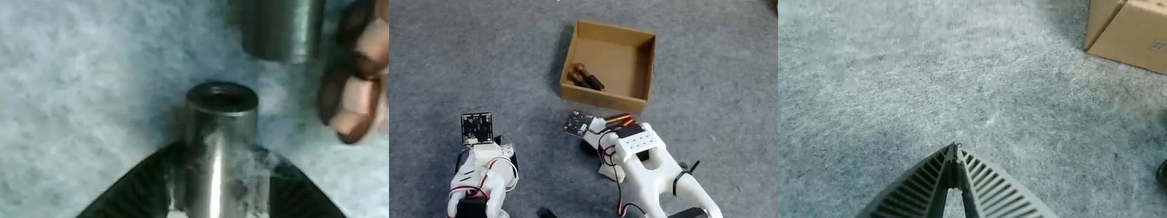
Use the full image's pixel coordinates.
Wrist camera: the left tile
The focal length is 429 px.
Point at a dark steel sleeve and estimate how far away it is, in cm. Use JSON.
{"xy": [219, 133], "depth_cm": 9.6}
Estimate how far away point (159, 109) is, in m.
0.112
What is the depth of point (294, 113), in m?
0.113
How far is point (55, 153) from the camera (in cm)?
11.7
